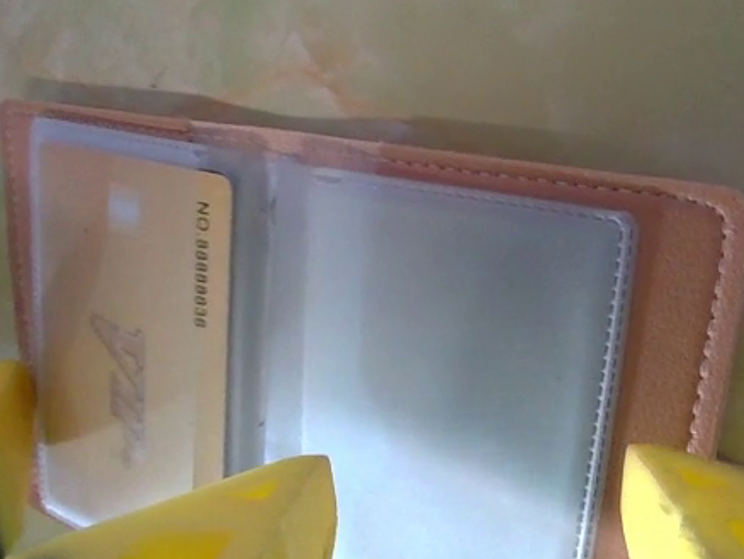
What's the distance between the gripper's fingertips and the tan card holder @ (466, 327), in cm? 3 centimeters in a straight line.
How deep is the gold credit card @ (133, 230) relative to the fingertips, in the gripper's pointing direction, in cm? 5 centimeters ahead.
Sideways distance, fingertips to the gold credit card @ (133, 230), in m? Around 0.07 meters to the left.
